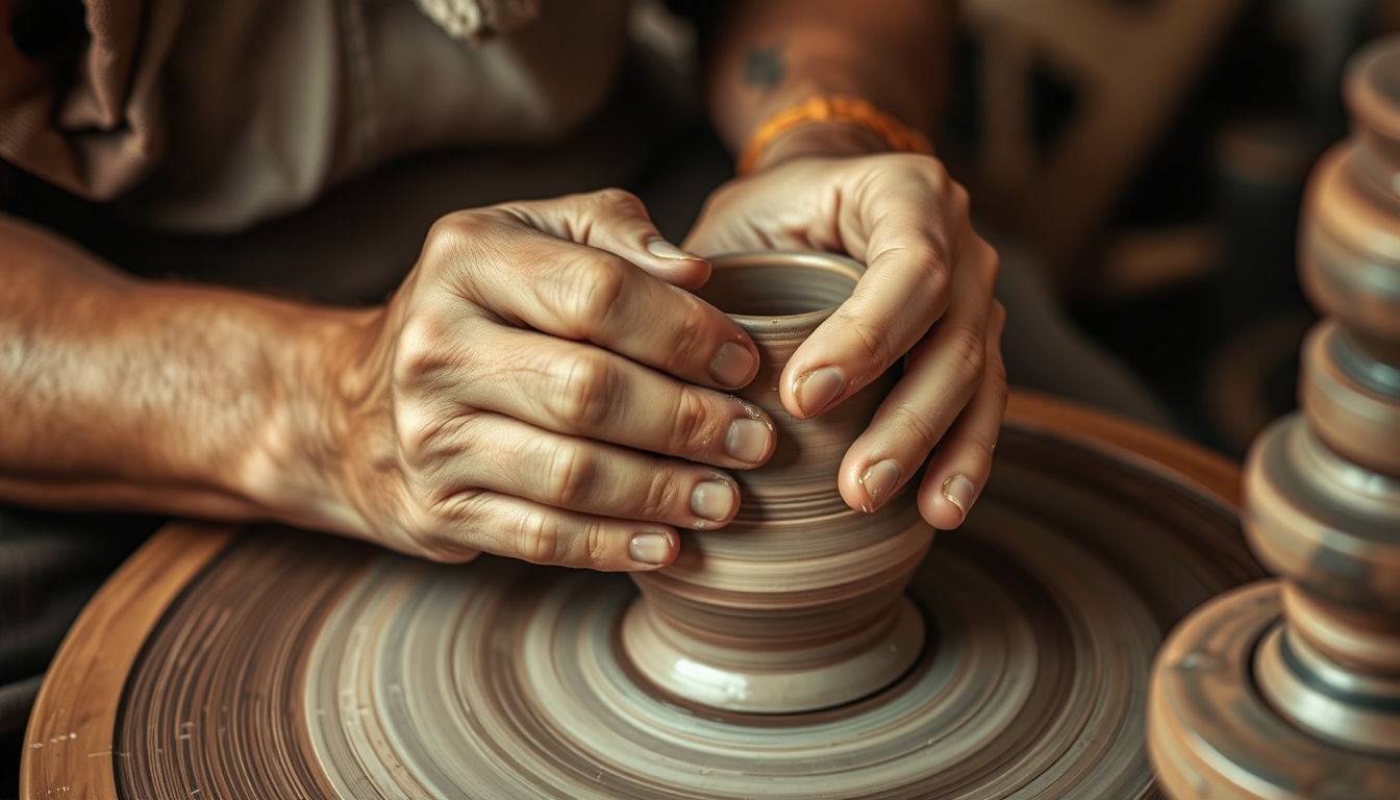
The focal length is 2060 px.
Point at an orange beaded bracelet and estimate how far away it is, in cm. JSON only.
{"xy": [833, 114], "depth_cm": 73.6}
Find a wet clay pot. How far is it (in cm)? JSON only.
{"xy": [785, 534], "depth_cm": 53.9}
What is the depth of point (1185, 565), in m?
0.616
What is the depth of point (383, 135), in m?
0.706
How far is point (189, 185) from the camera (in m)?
0.699
